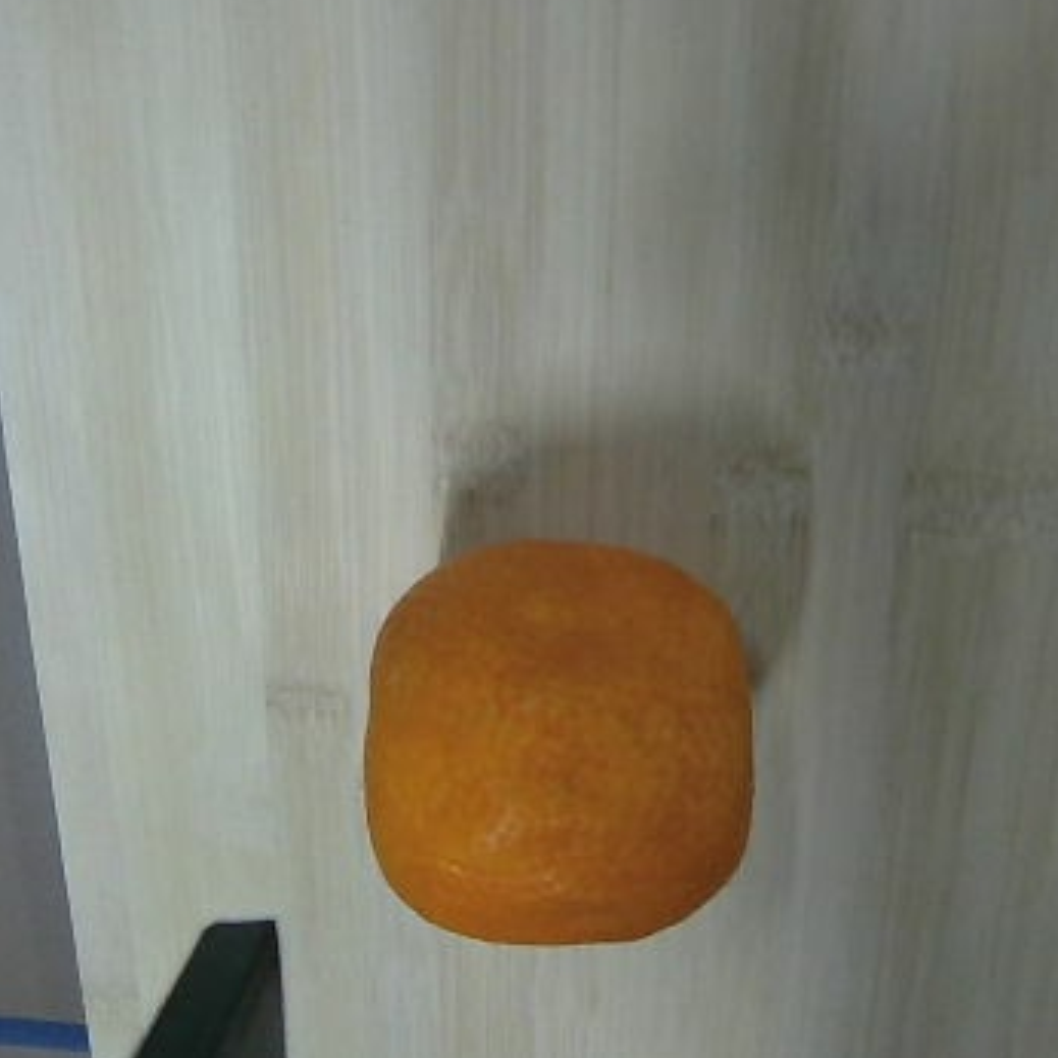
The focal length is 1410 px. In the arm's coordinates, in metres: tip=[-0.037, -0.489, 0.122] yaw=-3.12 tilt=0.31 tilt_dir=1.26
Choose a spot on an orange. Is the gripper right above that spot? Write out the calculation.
Orange: pixel (561, 717)
Spot straight below the gripper: (716, 621)
Gap right in the picture ≈ -0.022 m
Gap up in the picture ≈ -0.004 m
Picture right, in the arm's axes = (cos(yaw), sin(yaw)) = (cos(-3.12), sin(-3.12)) = (-1.000, -0.022)
Picture up, in the arm's axes = (-sin(yaw), cos(yaw)) = (0.022, -1.000)
Move = gap right * picture right + gap up * picture up = -0.022 * (-1.000, -0.022) + (-0.004) * (0.022, -1.000) = (0.022, 0.004) m
Target = tip + move = (-0.037, -0.489) + (0.022, 0.004) = (-0.015, -0.485) m
Distance to move = sqrt(0.022^2 + 0.004^2) = 0.022 m
Lined up (within 0.02 m)? 0.022 >= 0.02, so no
